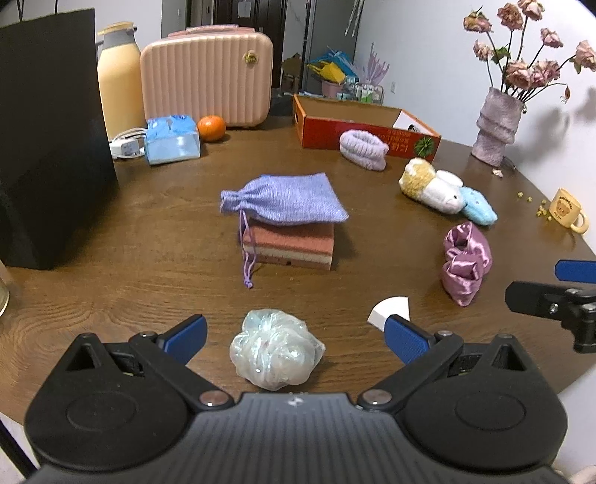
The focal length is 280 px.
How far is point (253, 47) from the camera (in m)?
0.473
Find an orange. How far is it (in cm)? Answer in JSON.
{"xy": [212, 126], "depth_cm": 52.2}
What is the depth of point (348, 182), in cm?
46.8
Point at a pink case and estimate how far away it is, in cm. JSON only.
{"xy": [209, 69], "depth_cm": 49.2}
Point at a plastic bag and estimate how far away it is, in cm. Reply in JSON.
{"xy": [274, 352], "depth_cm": 18.3}
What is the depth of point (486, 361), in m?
0.067
